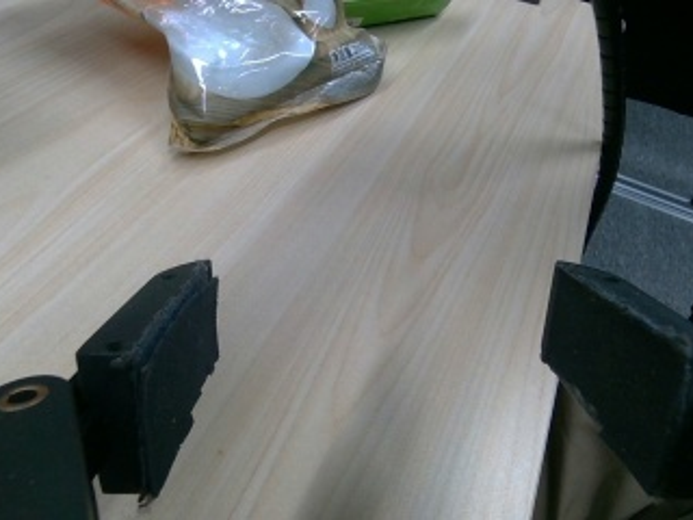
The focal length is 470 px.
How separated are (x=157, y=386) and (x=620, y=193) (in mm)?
1356

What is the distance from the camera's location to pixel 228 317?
0.603 feet

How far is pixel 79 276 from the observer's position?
0.617 ft

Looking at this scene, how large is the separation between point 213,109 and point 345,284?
11.2cm

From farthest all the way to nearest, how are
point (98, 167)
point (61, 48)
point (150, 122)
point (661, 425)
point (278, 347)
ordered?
point (61, 48) > point (150, 122) > point (98, 167) > point (278, 347) > point (661, 425)

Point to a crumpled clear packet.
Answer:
[258,59]

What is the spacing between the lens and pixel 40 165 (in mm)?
223

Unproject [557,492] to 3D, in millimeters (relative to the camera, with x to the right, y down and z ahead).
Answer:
(108, 119, 241)

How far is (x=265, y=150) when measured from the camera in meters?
0.247

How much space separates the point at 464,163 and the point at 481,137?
2.9 cm

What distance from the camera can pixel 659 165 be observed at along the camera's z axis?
1.290 metres

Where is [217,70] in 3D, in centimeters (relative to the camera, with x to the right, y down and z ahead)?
(-6.3, -9.3, 22.9)

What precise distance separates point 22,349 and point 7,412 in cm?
12.8

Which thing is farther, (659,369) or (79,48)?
(79,48)

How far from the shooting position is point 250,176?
23.3 cm

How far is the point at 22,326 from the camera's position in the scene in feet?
0.564

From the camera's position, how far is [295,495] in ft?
0.484

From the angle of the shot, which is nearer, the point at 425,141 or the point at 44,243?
the point at 44,243
